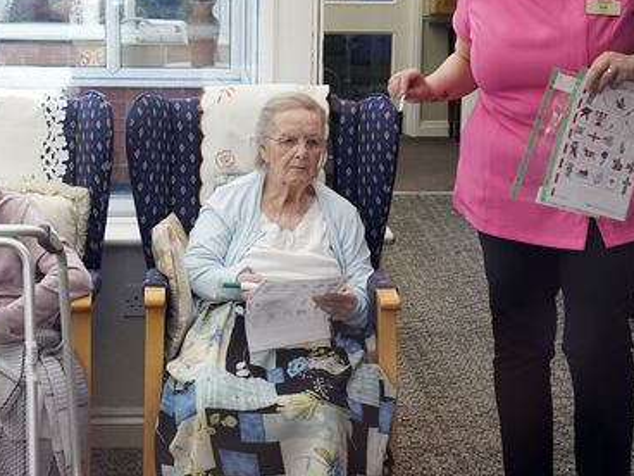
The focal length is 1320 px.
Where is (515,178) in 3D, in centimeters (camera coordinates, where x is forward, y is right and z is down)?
(256, 38, -11)

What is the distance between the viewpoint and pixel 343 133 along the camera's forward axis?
122 inches

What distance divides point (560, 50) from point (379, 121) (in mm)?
689

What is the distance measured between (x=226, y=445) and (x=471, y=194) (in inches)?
27.6

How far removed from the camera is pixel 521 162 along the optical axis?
254 centimetres

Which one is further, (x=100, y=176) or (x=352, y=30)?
(x=352, y=30)

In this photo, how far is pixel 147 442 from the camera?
2703mm

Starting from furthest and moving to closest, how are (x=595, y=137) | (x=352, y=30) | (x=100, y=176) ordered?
1. (x=352, y=30)
2. (x=100, y=176)
3. (x=595, y=137)

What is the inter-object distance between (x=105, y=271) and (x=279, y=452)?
2.97 ft

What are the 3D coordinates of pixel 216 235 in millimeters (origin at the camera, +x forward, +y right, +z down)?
(2822, -215, -6)

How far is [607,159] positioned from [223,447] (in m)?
0.91

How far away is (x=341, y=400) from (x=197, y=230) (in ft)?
1.74

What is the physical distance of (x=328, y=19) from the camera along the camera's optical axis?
8.80 metres

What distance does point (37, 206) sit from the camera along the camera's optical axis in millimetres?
2824

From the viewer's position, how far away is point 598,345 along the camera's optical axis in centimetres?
259

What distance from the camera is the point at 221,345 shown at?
270 centimetres

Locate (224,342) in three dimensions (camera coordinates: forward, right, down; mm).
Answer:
(2711, -190, 214)

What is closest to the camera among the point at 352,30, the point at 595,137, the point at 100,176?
the point at 595,137

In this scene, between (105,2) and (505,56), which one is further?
(105,2)

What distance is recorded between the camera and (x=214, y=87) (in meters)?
3.21

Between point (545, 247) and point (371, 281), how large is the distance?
40 cm

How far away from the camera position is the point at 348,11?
8.83 m

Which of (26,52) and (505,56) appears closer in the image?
(505,56)
